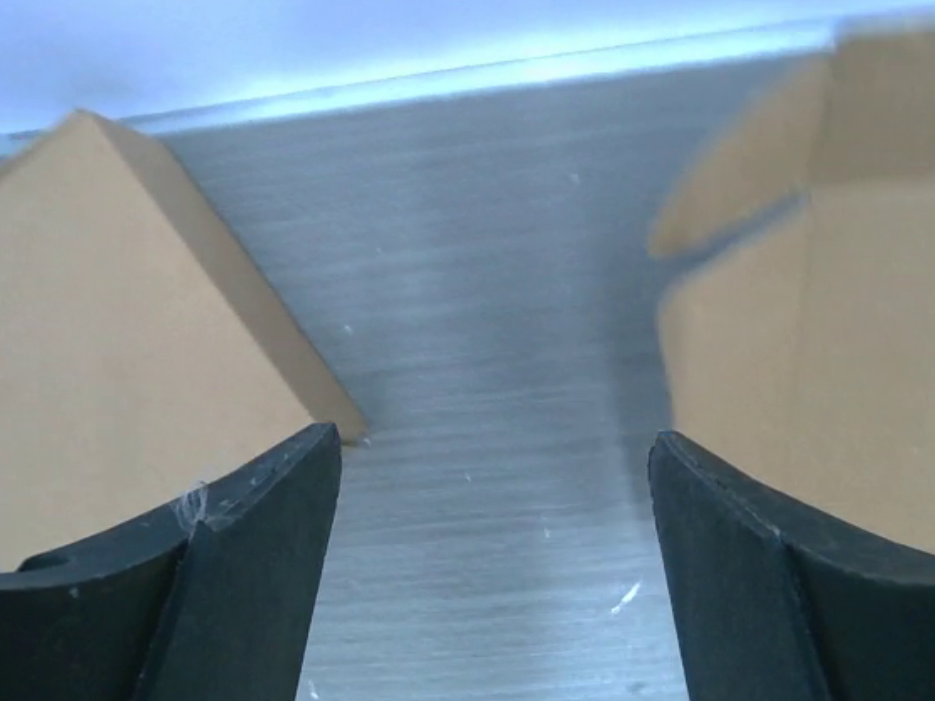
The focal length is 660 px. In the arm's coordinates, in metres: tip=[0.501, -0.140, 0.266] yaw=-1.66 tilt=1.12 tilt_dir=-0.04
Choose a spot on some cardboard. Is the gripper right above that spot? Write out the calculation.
Cardboard: pixel (135, 363)
Spot straight below the gripper: (529, 486)
Gap right in the picture ≈ -0.214 m
Gap up in the picture ≈ 0.062 m
Picture right, in the arm's axes = (cos(yaw), sin(yaw)) = (cos(-1.66), sin(-1.66)) = (-0.089, -0.996)
Picture up, in the arm's axes = (-sin(yaw), cos(yaw)) = (0.996, -0.089)
Move = gap right × picture right + gap up × picture up = -0.214 × (-0.089, -0.996) + 0.062 × (0.996, -0.089) = (0.081, 0.208) m
Goal = tip + move = (0.501, -0.140) + (0.081, 0.208) = (0.582, 0.068) m
Length of the move = √(0.081² + 0.208²) = 0.223 m
Lined up (within 0.02 m)? 0.223 ≥ 0.02, so no
